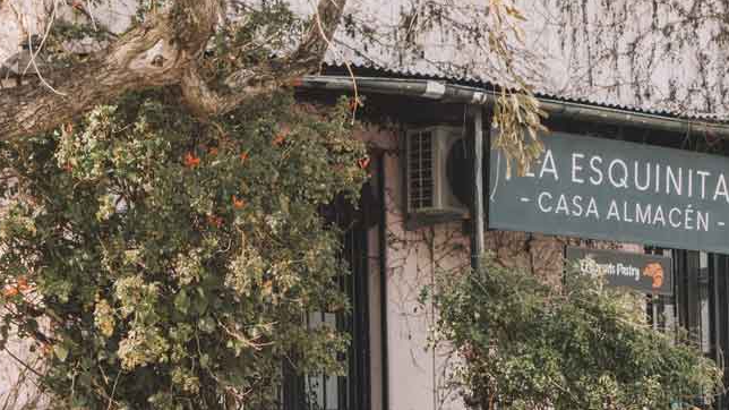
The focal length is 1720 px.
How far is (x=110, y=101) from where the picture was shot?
297 inches

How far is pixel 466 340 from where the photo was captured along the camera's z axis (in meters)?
8.56

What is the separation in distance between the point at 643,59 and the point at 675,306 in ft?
5.63

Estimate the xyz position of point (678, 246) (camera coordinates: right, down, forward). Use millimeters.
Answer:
(1877, 247, 10256)

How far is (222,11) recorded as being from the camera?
7616 millimetres

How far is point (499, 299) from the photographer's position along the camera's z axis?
860cm

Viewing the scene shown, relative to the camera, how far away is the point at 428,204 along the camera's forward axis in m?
9.66

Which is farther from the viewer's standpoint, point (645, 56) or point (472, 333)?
point (645, 56)

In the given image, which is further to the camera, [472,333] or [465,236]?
[465,236]

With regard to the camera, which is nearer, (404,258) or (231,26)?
(231,26)

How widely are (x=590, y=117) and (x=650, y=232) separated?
982 mm

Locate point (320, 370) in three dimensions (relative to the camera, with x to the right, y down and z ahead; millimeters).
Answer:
(-213, 812, 8420)

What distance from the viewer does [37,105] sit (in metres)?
7.26

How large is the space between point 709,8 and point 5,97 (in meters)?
6.30

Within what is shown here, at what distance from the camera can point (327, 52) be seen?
9754mm

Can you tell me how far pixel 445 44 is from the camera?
10.9 m

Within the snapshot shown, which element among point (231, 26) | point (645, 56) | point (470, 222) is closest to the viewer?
point (231, 26)

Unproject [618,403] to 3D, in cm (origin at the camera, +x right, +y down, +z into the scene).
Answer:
(128, 100, 863)

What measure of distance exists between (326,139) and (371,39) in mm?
2392

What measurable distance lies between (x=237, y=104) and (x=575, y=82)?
3.98 meters

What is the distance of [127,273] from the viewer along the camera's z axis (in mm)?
7770

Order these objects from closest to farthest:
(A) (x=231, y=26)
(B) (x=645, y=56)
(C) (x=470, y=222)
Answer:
(A) (x=231, y=26) < (C) (x=470, y=222) < (B) (x=645, y=56)

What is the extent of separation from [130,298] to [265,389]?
1.10 meters
